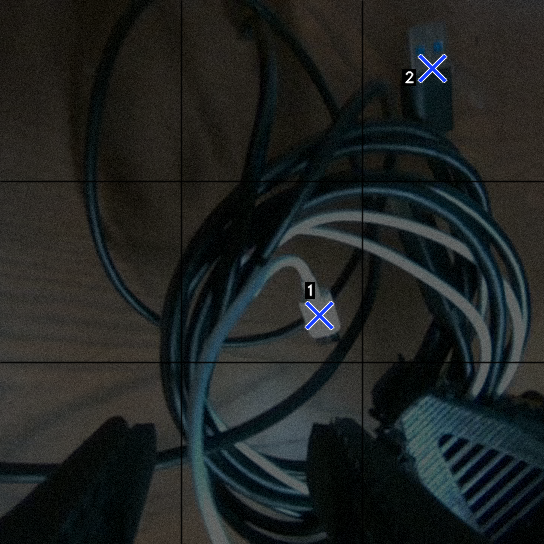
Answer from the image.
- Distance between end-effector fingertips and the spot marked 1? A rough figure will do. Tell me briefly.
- The spot marked 1 is 69 mm away.
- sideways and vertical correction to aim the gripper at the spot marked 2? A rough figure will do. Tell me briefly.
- I'd say 128 mm to the right and 52 mm up.
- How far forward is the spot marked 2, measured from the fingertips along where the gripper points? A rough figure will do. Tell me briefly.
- 267 mm from the fingertips.
